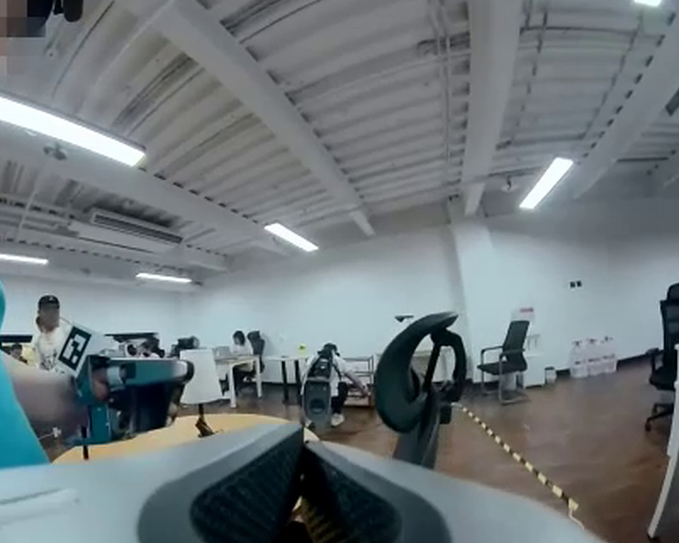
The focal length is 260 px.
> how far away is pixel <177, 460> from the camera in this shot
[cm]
6.1
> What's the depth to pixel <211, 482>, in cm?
5.4
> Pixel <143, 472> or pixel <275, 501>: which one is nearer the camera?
pixel <143, 472>
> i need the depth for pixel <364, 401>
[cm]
329.1
